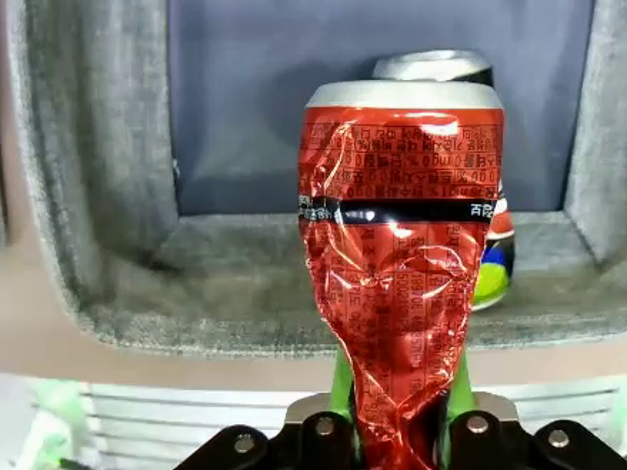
Quick sanity check: the red can at pixel (402, 269) more than 0.08 m out from the camera?
yep
Say the depth of the surface at (134, 192). Use a full sentence.
In camera coordinates, the surface at (134, 192) has a depth of 0.247 m.
From this vantage point, how far off is the surface at (414, 2)? Use a full sentence.
The camera is separated from the surface at (414, 2) by 0.219 m.
If you measured from the camera, would the surface at (69, 6) or the surface at (462, 462) be closer? Use a full sentence.
For the surface at (69, 6) versus the surface at (462, 462), closer to the camera is the surface at (462, 462).
Please tell me the depth of the surface at (530, 332) as seen from the camera. Use a full sentence.
The depth at the surface at (530, 332) is 0.210 m.
What distance separates the surface at (487, 73) from the camera? Use a full sentence.
The depth of the surface at (487, 73) is 0.198 m.
camera to the surface at (157, 83) distance pls
Use a full sentence.
The depth at the surface at (157, 83) is 0.233 m.
distance from the surface at (134, 192) to the red can at pixel (402, 269)? Use a full sentence.
Between the surface at (134, 192) and the red can at pixel (402, 269), the distance is 0.174 m.
